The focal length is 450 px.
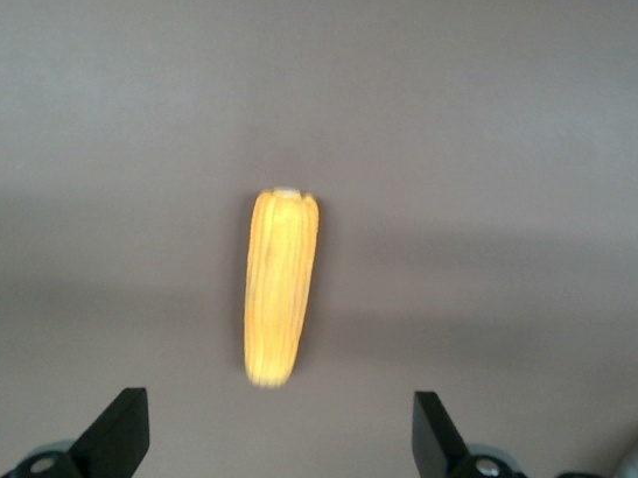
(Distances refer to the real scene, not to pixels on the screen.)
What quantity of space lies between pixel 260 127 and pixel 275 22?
8.0 cm

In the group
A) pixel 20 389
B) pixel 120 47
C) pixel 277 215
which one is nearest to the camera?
pixel 277 215

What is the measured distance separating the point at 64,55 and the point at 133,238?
15.3cm

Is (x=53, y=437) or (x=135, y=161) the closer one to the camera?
(x=135, y=161)

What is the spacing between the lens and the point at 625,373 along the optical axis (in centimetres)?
40.4

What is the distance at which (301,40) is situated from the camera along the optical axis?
1.140 ft

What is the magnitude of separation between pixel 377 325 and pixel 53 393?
0.979 feet

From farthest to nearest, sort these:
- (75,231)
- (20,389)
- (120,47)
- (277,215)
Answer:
(20,389) > (75,231) > (120,47) > (277,215)

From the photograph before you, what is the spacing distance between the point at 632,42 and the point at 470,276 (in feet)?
0.726

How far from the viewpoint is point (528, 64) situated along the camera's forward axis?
35.3cm

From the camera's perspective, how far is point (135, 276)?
1.255ft

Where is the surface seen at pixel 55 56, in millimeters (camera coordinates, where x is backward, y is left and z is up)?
(-348, 207, 143)

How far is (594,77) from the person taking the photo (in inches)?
13.97

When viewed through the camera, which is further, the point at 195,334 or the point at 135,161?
the point at 195,334

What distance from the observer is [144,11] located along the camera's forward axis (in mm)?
342

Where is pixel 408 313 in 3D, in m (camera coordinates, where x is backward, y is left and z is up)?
(-0.391, -0.077, -0.064)

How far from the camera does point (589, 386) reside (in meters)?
0.406

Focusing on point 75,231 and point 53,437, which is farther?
point 53,437

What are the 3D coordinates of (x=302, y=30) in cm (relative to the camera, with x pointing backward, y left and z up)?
(-34.6, 1.3, 16.1)

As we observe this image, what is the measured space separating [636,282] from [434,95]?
23.8 centimetres

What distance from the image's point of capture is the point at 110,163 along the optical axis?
0.364m

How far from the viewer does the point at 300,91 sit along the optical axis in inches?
13.97

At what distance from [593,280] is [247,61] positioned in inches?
13.42
